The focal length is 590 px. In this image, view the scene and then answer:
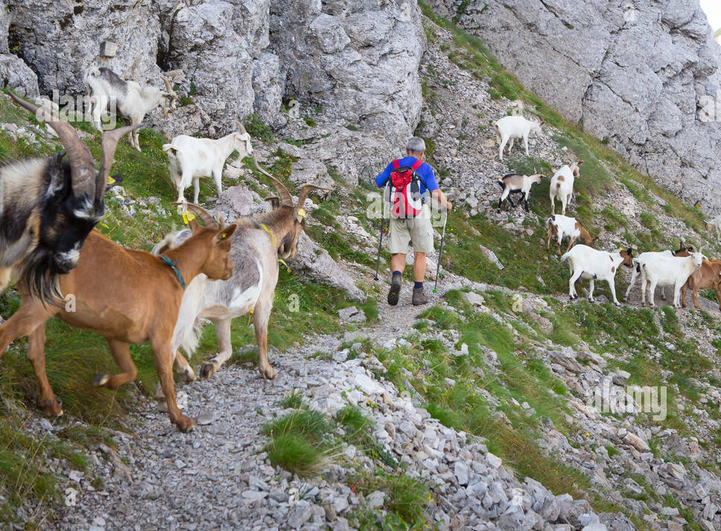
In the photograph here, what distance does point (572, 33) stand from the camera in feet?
91.6

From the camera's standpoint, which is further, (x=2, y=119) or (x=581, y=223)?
(x=581, y=223)

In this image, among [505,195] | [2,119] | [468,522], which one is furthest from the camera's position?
[505,195]

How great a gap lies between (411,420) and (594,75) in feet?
87.6

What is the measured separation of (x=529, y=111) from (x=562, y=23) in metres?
7.13

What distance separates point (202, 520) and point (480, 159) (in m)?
18.8

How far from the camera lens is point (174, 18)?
16.0 meters

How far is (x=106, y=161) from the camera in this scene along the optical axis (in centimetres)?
439

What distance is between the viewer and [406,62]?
20944 millimetres

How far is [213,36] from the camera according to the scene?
53.5ft

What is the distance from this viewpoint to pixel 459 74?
80.4ft

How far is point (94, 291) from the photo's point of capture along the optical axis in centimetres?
450

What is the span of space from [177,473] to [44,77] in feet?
38.7

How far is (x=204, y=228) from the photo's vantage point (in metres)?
5.42

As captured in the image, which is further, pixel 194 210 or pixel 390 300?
pixel 390 300

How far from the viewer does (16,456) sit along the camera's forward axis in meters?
4.04

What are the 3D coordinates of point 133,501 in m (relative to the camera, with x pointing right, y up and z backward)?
(-1.54, -1.60, -4.21)

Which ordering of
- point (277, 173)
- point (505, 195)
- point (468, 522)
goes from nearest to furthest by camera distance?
point (468, 522)
point (277, 173)
point (505, 195)

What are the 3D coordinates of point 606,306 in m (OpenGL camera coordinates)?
(6.71, -1.13, -15.53)

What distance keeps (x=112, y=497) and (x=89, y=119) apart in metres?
10.9

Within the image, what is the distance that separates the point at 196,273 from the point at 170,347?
2.24 feet

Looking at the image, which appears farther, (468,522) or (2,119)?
(2,119)

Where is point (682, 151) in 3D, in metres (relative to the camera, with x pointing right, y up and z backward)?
(15.96, 5.63, -27.67)
